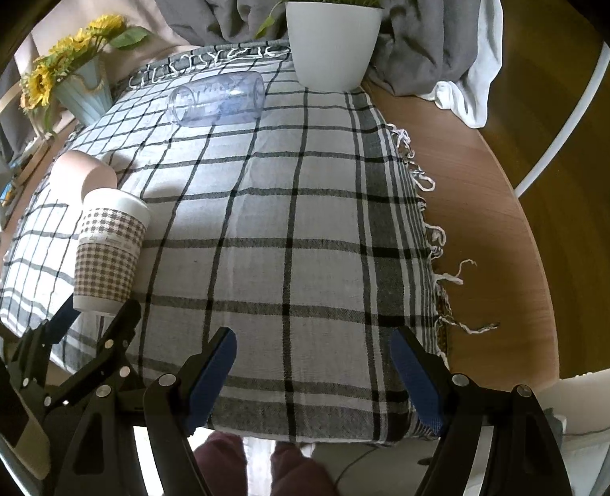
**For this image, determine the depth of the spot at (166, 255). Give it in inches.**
Approximately 7.4 in

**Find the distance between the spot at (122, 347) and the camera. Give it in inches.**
Approximately 4.2 in

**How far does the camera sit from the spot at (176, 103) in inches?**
Approximately 9.4 in

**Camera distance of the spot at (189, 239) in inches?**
Approximately 7.7 in

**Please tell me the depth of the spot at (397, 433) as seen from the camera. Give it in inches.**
Approximately 4.8 in

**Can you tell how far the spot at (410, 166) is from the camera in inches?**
Approximately 9.4 in

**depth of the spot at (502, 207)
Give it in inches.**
Approximately 8.9 in

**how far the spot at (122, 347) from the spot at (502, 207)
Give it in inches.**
Approximately 15.2 in

